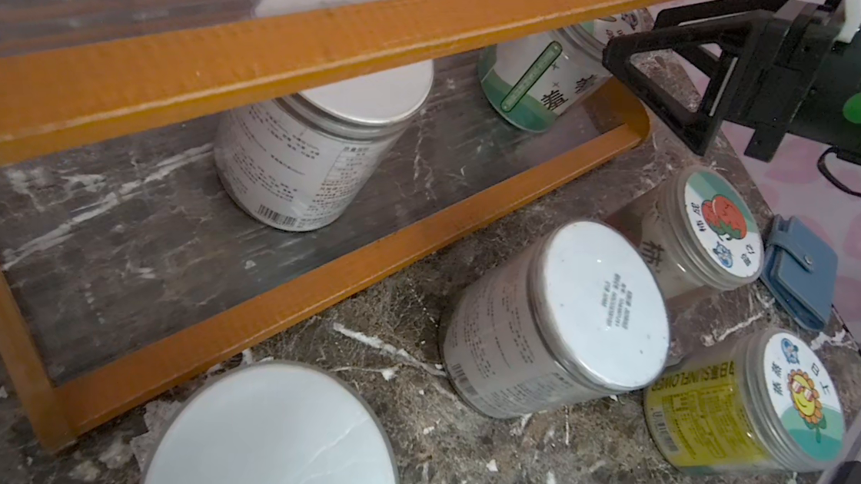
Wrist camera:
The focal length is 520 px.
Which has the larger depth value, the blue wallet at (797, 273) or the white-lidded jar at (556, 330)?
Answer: the blue wallet
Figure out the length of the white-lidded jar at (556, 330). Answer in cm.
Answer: around 12.2 cm
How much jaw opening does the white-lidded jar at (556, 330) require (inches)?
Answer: around 3.1 in
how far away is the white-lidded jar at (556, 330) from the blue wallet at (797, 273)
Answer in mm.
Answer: around 429 mm
